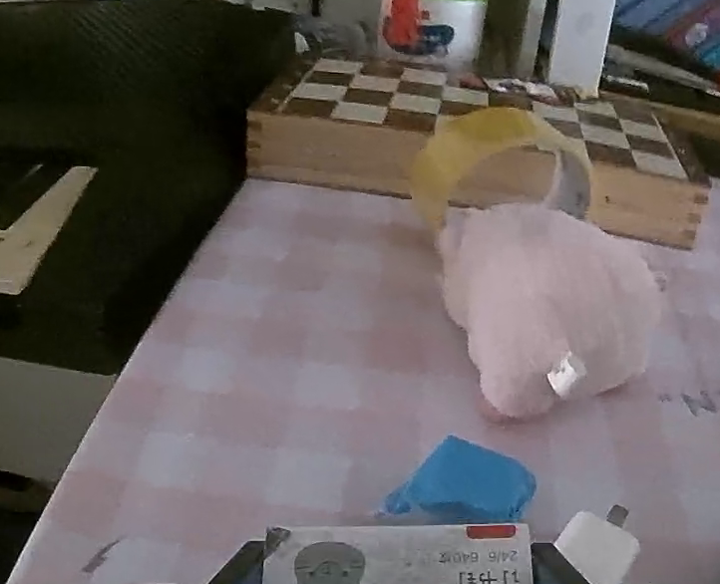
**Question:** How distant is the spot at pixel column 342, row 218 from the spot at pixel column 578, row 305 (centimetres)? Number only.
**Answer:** 18.9

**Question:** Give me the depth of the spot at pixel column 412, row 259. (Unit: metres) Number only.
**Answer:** 0.397

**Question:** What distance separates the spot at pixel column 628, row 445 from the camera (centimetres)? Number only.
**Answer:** 29.2

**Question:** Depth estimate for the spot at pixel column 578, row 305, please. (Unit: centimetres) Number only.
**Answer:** 27.0

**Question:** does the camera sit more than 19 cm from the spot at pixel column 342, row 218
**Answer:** yes

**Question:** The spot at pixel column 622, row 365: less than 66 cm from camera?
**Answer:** yes

